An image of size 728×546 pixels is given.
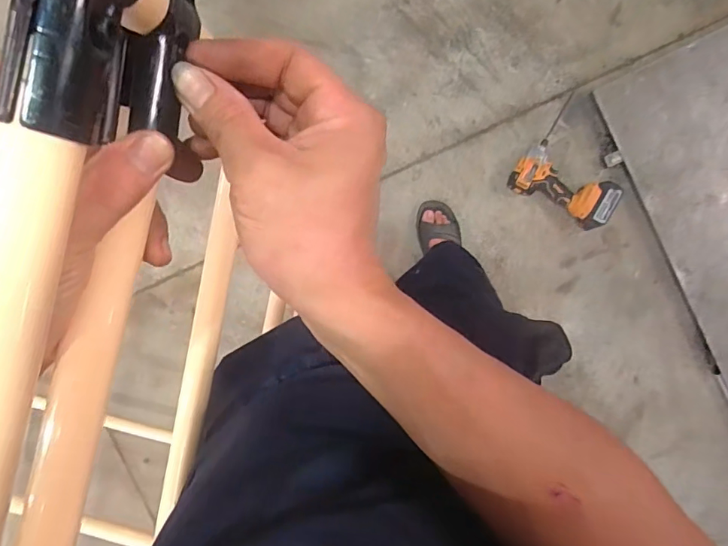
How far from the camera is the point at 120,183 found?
0.20m

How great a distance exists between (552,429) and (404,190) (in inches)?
43.94

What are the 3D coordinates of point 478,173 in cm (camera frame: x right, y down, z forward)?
(31.4, -27.3, 133.4)

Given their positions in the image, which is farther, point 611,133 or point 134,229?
point 611,133

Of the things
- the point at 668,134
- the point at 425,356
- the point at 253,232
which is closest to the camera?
the point at 253,232

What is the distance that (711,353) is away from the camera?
131.4 centimetres

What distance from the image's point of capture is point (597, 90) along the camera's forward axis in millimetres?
1371

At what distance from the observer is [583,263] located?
132.8cm

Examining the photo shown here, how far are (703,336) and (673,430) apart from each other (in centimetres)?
26.6

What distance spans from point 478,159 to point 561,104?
282mm

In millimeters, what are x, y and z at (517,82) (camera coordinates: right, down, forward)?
(427, -529, 1351)

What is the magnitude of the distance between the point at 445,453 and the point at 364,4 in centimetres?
138.0

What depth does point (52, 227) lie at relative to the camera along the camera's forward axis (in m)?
0.18

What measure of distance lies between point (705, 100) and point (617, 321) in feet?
2.27

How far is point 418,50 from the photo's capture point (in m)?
1.36

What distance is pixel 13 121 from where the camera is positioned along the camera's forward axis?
0.16 metres

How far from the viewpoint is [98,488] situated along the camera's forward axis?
135.3 cm

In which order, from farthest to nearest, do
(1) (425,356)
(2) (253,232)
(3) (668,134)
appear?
(3) (668,134), (1) (425,356), (2) (253,232)

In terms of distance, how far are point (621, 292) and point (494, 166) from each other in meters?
0.49

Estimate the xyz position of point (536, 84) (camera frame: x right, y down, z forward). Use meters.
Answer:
(0.480, -0.524, 1.354)

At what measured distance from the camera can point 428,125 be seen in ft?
4.39

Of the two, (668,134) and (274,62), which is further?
(668,134)
